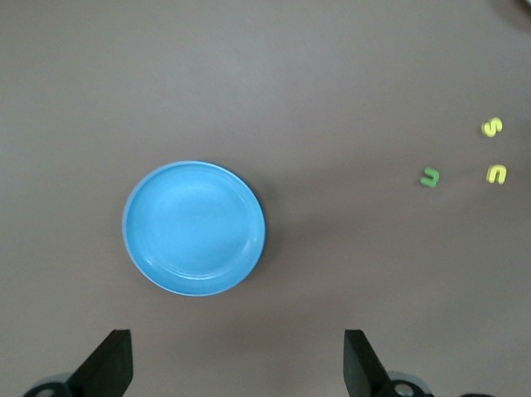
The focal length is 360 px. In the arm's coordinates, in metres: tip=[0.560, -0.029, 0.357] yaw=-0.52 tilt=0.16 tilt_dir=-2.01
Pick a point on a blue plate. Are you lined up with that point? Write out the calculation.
Blue plate: pixel (193, 219)
Where the gripper would land: (251, 180)
Offset right in the picture ≈ -0.083 m
Offset up in the picture ≈ -0.054 m
Picture right, in the arm's axes = (cos(yaw), sin(yaw)) = (cos(-0.52), sin(-0.52)) = (0.868, -0.497)
Picture up, in the arm's axes = (-sin(yaw), cos(yaw)) = (0.497, 0.868)
Move = offset right × picture right + offset up × picture up = -0.083 × (0.868, -0.497) + (-0.054) × (0.497, 0.868) = (-0.099, -0.006) m
Target = tip + move = (0.560, -0.029) + (-0.099, -0.006) = (0.461, -0.035) m
Length of the move = √((-0.099)² + (-0.006)²) = 0.099 m
Lined up (within 0.02 m)? 0.099 ≥ 0.02, so no
